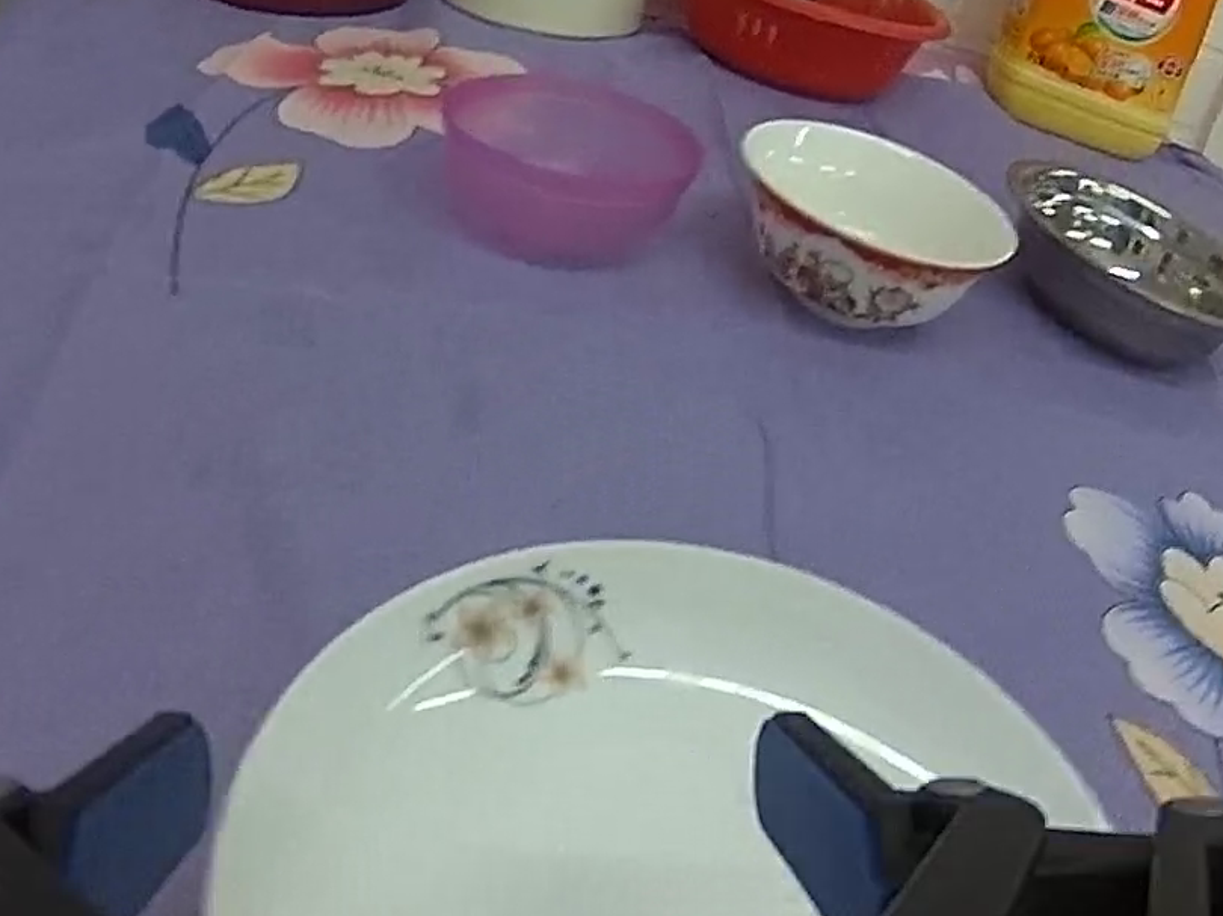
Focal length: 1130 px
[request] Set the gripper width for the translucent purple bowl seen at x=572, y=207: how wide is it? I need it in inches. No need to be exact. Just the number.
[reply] 4
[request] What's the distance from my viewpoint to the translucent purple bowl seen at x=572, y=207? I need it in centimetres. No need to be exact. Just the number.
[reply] 39
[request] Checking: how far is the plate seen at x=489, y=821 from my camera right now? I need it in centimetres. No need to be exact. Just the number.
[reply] 21
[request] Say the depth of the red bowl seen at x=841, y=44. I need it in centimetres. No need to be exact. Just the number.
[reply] 60
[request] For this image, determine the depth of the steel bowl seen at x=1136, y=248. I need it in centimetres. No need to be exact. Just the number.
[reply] 50
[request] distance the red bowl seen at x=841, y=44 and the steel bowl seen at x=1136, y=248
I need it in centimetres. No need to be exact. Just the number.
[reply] 21
